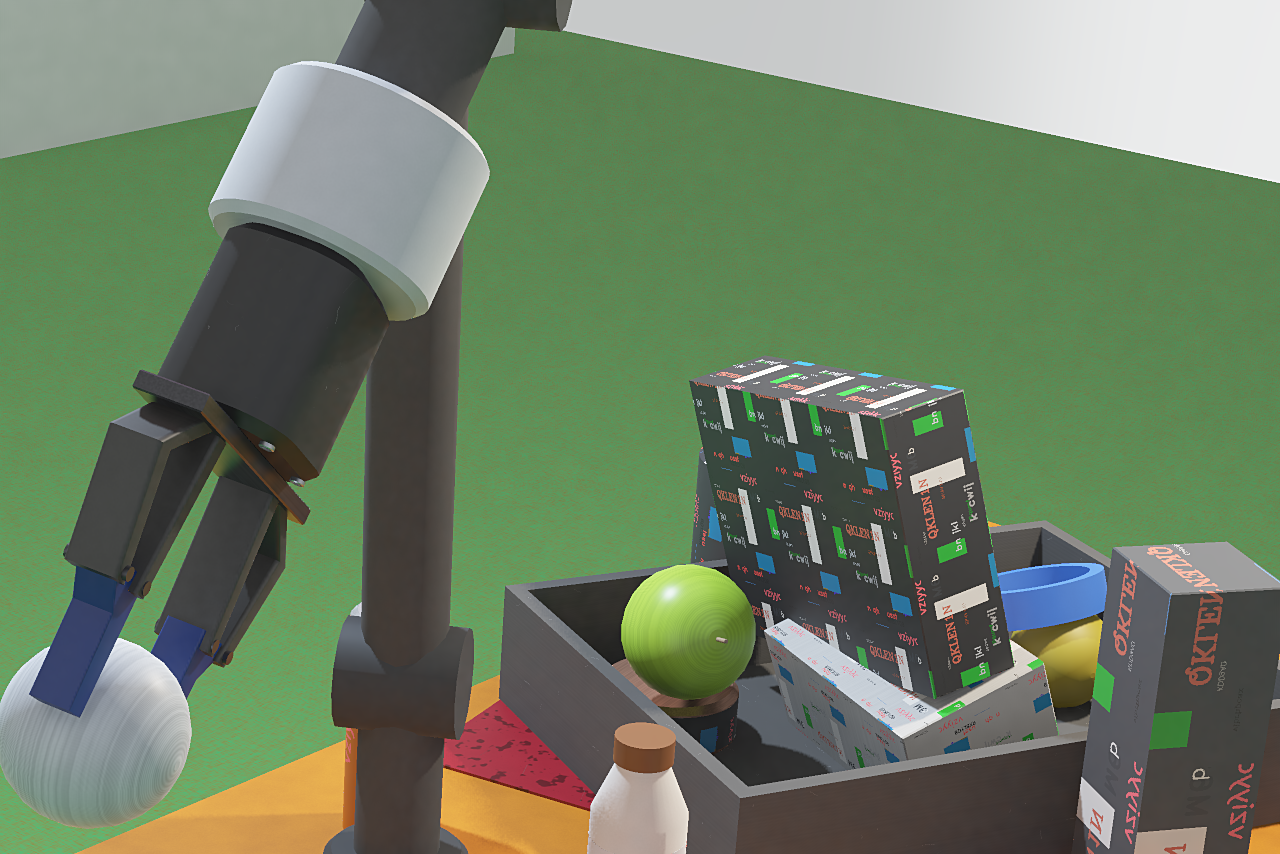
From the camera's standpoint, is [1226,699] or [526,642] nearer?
[1226,699]

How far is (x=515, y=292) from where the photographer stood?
4.897 meters

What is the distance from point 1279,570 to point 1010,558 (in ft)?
6.989

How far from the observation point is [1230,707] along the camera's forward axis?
1.371m

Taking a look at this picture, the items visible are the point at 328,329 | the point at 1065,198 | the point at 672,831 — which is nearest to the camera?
the point at 328,329

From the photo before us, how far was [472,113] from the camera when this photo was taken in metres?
6.381

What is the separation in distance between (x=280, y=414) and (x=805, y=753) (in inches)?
33.38

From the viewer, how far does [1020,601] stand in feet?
5.335

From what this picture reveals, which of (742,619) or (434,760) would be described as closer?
(434,760)

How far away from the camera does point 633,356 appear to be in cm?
456.2

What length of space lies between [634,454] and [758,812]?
8.911ft

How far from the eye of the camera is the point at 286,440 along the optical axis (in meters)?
0.782

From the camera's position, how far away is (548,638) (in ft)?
5.090

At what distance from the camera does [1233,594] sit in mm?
1349

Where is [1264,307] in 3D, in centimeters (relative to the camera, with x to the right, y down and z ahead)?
(122.6, -23.5, 516.4)

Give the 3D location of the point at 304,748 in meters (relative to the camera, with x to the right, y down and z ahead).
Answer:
(-0.385, 0.369, 3.016)

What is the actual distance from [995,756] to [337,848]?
356mm
